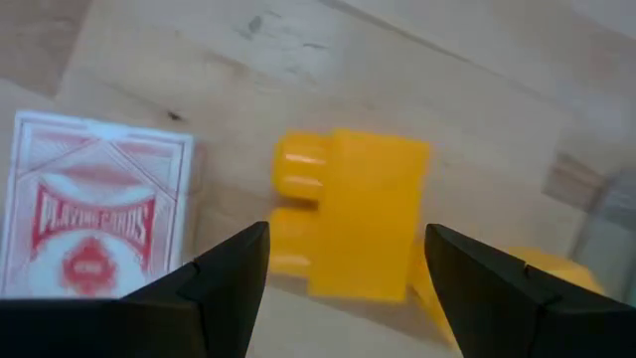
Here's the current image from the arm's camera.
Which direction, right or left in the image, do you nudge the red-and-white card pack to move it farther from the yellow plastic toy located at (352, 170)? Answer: left
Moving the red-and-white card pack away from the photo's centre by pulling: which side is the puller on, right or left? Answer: left
